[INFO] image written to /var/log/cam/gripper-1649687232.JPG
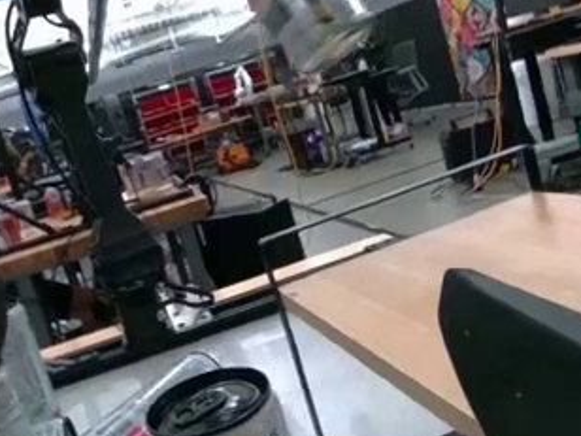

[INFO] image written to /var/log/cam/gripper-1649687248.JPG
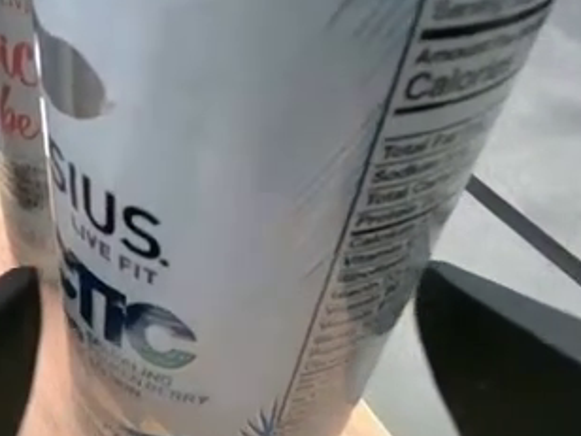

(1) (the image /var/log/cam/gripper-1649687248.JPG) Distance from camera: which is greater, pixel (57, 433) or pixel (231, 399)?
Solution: pixel (57, 433)
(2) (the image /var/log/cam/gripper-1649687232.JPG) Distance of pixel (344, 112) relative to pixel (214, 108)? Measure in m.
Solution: 1.11m
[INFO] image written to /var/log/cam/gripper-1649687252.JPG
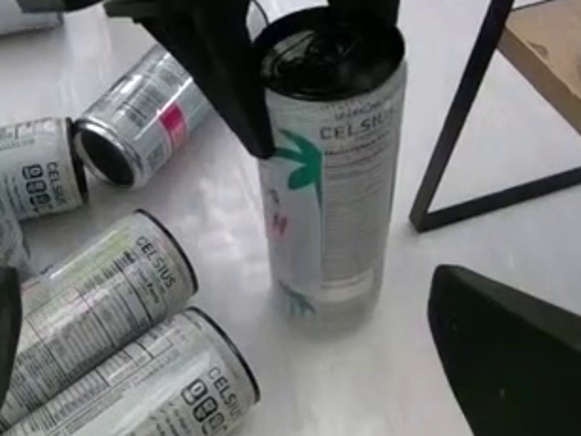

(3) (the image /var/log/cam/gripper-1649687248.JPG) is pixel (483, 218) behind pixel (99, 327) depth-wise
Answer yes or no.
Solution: yes
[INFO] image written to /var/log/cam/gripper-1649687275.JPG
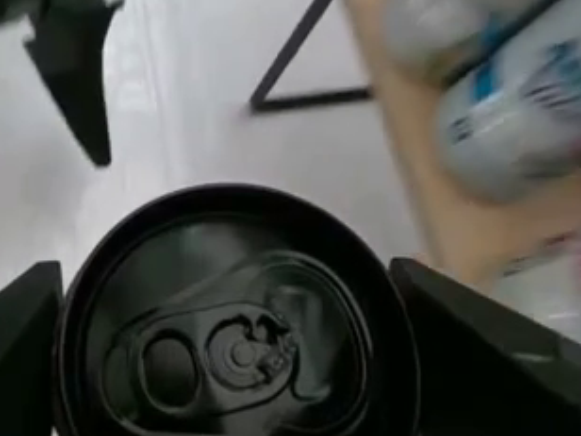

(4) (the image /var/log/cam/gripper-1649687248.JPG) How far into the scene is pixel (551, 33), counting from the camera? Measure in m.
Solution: 2.63m
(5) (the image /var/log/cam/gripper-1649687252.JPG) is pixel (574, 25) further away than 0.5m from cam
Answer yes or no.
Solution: no
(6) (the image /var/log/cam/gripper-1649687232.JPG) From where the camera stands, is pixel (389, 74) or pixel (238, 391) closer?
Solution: pixel (238, 391)
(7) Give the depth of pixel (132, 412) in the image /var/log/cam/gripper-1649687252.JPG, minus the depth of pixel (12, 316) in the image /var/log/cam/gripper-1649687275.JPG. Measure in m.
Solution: 0.16m
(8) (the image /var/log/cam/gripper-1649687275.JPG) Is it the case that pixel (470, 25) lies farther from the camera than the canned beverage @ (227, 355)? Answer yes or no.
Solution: yes
